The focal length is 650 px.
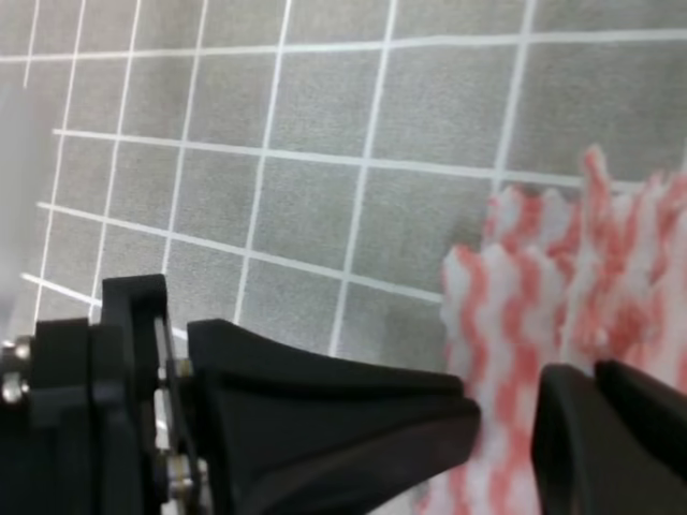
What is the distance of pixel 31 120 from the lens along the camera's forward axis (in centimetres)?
35.6

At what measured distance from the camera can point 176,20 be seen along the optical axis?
0.283 m

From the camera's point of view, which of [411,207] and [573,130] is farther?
[411,207]

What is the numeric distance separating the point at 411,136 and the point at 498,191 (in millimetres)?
36

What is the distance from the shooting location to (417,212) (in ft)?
0.670

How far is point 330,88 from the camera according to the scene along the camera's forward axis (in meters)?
0.229

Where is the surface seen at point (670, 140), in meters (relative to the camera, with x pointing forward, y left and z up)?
(0.161, -0.083, 0.033)

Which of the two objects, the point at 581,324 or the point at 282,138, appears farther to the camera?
the point at 282,138

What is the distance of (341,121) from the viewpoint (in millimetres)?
225

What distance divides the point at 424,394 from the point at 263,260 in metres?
0.112

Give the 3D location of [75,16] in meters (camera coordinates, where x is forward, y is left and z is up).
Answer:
(0.334, 0.130, 0.131)

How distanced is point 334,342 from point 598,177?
0.098 m

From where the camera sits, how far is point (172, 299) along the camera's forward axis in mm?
275

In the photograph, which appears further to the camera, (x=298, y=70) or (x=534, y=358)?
(x=298, y=70)

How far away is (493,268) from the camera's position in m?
0.186

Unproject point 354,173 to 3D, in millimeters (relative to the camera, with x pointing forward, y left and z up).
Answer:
(220, -8, 35)

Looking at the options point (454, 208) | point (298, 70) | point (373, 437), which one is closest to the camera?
point (373, 437)

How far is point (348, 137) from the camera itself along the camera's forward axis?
22.2 centimetres

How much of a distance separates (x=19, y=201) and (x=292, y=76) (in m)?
0.193

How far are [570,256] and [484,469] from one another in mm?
63

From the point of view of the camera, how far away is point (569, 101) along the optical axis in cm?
17.7

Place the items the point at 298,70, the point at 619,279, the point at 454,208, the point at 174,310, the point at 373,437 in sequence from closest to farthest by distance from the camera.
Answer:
1. the point at 373,437
2. the point at 619,279
3. the point at 454,208
4. the point at 298,70
5. the point at 174,310

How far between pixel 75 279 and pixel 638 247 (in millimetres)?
256
